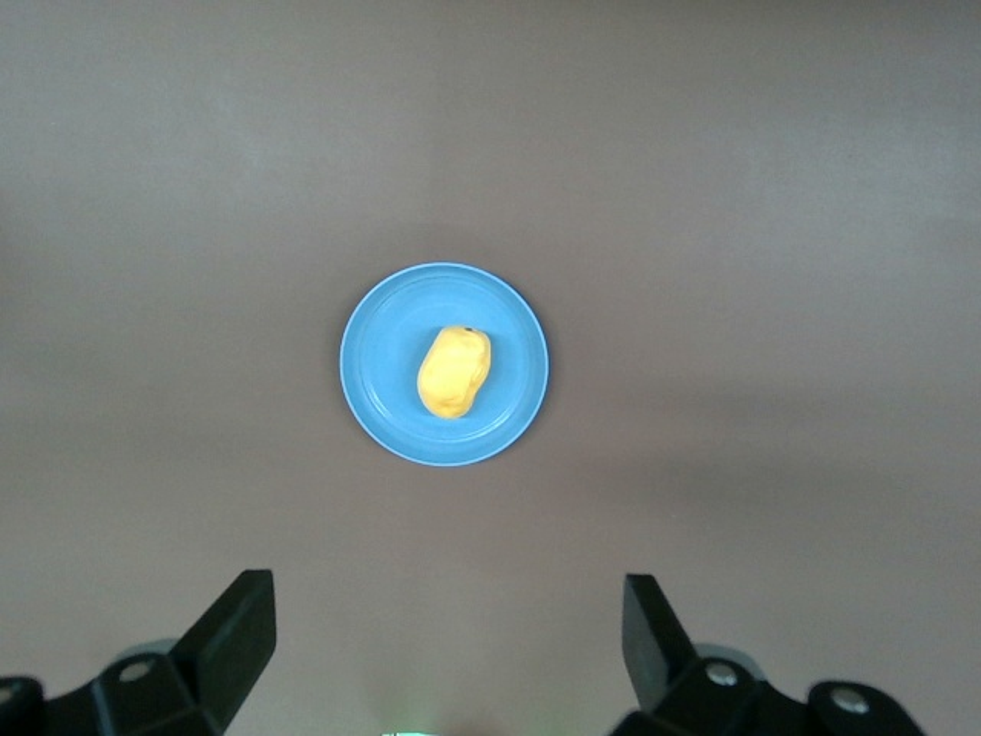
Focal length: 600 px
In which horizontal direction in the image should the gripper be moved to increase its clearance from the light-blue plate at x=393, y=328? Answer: right
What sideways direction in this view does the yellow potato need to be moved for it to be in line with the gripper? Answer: right
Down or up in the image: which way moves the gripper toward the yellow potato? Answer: up
